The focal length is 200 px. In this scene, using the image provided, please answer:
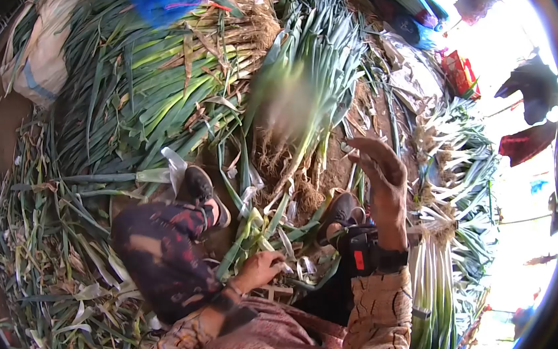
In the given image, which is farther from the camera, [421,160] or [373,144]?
[421,160]

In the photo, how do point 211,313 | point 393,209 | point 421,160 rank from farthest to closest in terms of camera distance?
point 421,160
point 211,313
point 393,209

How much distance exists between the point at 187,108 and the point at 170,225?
48.9cm

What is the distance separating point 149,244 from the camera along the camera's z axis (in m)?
0.26

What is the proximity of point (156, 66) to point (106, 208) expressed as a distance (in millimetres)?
588

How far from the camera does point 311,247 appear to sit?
30.02 inches

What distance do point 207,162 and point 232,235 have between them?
293 mm

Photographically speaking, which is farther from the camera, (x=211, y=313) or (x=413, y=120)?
(x=413, y=120)

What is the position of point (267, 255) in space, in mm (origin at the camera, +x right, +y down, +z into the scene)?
(-22, 177, 418)

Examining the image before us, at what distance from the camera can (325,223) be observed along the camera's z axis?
755mm

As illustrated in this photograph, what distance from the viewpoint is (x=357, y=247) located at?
0.955 ft

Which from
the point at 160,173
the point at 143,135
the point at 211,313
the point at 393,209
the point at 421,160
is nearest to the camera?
the point at 393,209

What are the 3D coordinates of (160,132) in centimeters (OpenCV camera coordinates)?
(-43.8, -15.5, 65.5)

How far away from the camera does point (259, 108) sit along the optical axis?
767 millimetres

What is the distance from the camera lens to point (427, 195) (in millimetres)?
911

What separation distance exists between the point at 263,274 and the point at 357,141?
30.8 centimetres

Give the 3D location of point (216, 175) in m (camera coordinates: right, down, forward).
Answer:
(-0.234, 0.005, 0.743)

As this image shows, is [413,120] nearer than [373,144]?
No

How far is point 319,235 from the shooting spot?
2.493ft

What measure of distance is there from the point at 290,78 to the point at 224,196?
53.9cm

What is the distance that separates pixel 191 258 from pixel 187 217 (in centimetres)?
10.4

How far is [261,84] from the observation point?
0.76 m

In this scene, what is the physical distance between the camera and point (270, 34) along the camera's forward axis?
0.62m
